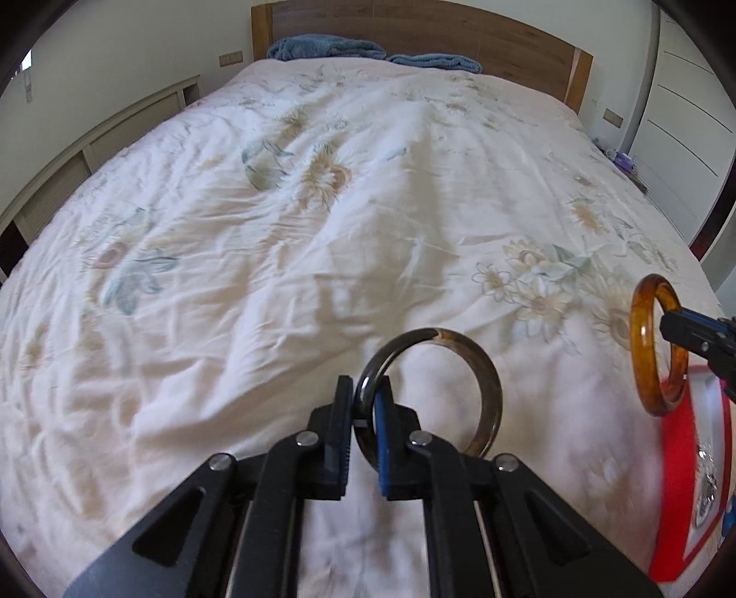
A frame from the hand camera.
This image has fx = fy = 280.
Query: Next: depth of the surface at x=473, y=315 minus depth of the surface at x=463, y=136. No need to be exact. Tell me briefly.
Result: Something like -212 millimetres.
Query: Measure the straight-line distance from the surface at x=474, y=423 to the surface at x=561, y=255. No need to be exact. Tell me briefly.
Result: Somewhere around 202 millimetres.
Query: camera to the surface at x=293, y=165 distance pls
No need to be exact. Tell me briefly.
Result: Estimated at 306 millimetres.
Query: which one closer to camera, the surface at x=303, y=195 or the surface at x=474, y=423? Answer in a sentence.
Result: It looks like the surface at x=474, y=423 is nearer.
